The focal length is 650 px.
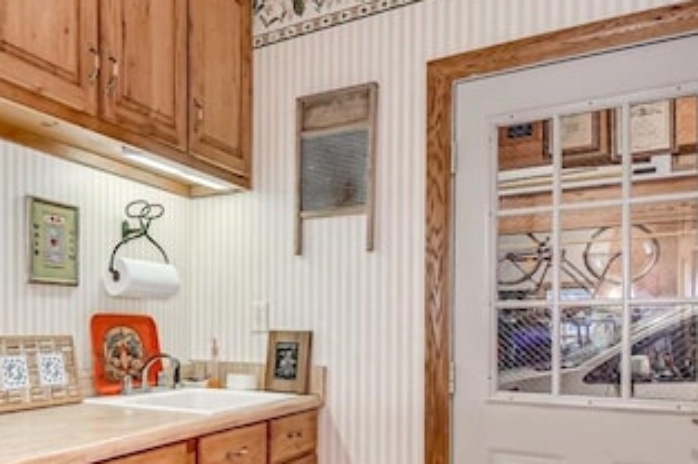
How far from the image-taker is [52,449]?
126 cm

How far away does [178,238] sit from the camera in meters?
2.75

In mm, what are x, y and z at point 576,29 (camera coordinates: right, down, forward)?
(689, -627, 2362)

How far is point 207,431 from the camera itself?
177cm

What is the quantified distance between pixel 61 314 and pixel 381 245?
3.93ft

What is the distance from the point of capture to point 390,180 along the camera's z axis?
2537mm

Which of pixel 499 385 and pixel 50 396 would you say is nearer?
pixel 50 396

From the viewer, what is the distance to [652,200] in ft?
7.37

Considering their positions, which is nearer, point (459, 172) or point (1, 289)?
point (1, 289)

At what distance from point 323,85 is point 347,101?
14 centimetres

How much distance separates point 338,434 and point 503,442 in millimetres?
590

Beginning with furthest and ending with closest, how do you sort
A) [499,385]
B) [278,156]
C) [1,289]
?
[278,156] → [499,385] → [1,289]

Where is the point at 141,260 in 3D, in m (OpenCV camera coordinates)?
(-0.79, 0.11, 2.38)

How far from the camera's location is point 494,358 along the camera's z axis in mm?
2329

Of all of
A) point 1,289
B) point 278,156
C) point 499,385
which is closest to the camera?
point 1,289

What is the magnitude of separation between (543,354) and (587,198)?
1.70 feet

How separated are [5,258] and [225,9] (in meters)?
1.32

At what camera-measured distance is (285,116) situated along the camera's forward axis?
2745 mm

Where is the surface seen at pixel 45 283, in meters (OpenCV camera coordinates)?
(-1.02, 0.17, 2.02)

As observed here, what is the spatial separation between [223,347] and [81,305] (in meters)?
0.71

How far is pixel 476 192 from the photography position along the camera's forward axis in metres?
2.42

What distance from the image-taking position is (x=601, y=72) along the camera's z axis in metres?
2.35

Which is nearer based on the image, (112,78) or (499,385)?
(112,78)
